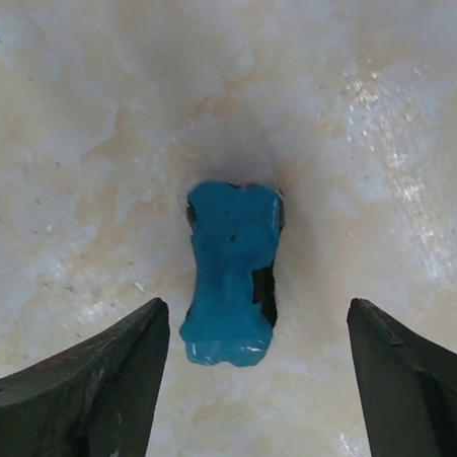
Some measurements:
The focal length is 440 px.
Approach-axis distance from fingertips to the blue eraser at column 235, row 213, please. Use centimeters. 3.3cm
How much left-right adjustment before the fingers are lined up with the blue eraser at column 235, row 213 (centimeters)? left: 1.0cm
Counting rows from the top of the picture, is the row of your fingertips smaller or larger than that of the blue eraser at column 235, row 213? larger
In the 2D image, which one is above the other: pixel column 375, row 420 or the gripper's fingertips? the gripper's fingertips
